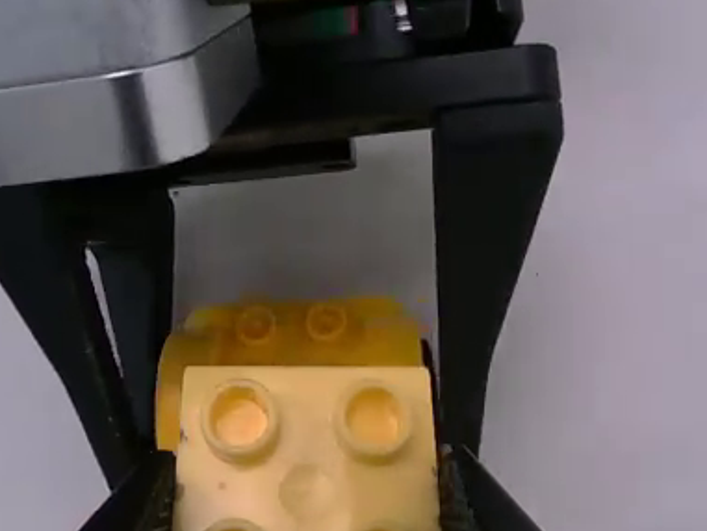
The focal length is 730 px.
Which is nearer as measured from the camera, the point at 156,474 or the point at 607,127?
the point at 156,474

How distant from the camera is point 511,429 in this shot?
17.6 centimetres

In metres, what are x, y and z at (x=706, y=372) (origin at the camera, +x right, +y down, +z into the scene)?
(0.084, 0.025, 0.181)

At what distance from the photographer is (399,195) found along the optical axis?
208 mm

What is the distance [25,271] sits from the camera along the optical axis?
13.1cm

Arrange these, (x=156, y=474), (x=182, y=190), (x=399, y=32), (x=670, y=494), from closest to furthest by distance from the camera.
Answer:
(x=156, y=474) → (x=399, y=32) → (x=670, y=494) → (x=182, y=190)

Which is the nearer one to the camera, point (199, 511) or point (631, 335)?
point (199, 511)

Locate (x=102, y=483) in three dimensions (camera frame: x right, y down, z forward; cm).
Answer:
(-5.9, 5.1, 17.1)

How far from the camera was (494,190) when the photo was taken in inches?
4.77

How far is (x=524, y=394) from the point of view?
180mm

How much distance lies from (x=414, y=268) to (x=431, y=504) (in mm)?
113

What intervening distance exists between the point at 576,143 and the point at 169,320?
12.6 centimetres

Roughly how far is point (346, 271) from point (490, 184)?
3.21 inches

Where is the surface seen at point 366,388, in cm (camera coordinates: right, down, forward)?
(0.1, 1.5, 9.2)

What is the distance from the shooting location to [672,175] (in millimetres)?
209

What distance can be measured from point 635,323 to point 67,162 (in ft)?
0.498

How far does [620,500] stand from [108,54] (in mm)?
147

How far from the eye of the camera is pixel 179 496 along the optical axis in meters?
0.086

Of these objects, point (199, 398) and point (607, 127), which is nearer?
point (199, 398)

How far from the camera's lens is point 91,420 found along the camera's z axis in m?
0.143

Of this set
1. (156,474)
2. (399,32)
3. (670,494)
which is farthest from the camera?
(670,494)

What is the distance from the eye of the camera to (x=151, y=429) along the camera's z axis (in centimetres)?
15.8
